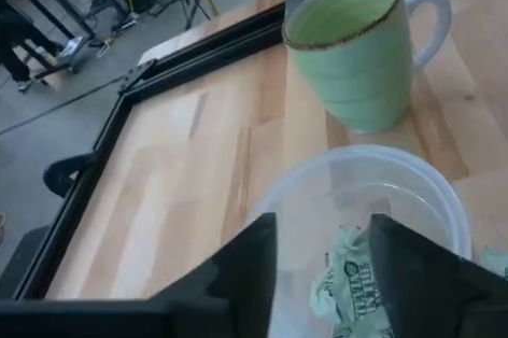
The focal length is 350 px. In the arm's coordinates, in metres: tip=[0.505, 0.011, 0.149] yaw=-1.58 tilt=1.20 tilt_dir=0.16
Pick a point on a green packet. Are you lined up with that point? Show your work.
Green packet: at (349, 287)
Going straight down, the gripper lands at: (375, 312)
Offset right in the image ≈ -0.009 m
Offset up in the image ≈ 0.013 m
Image right, in the arm's axes = (cos(yaw), sin(yaw)) = (cos(-1.58), sin(-1.58)) = (-0.009, -1.000)
Image up, in the arm's axes = (-sin(yaw), cos(yaw)) = (1.000, -0.009)
Move = offset right × image right + offset up × image up = -0.009 × (-0.009, -1.000) + 0.013 × (1.000, -0.009) = (0.013, 0.009) m
Target = tip + move = (0.505, 0.011) + (0.013, 0.009) = (0.518, 0.020) m
Length of the move = √(0.013² + 0.009²) = 0.016 m
Lined up (within 0.02 m)? 0.016 < 0.02, so yes
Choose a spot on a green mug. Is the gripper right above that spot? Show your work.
Green mug: at (354, 51)
Going straight down, the gripper lands at: (375, 312)
Offset right in the image ≈ 0.025 m (measured parallel to the ground, though from here the point appears left of the landing spot)
Offset up in the image ≈ 0.148 m
Image right, in the arm's axes = (cos(yaw), sin(yaw)) = (cos(-1.58), sin(-1.58)) = (-0.009, -1.000)
Image up, in the arm's axes = (-sin(yaw), cos(yaw)) = (1.000, -0.009)
Move = offset right × image right + offset up × image up = 0.025 × (-0.009, -1.000) + 0.148 × (1.000, -0.009) = (0.148, -0.026) m
Target = tip + move = (0.505, 0.011) + (0.148, -0.026) = (0.653, -0.015) m
Length of the move = √(0.148² + (-0.026)²) = 0.150 m
Lined up (within 0.02 m)? 0.150 ≥ 0.02, so no
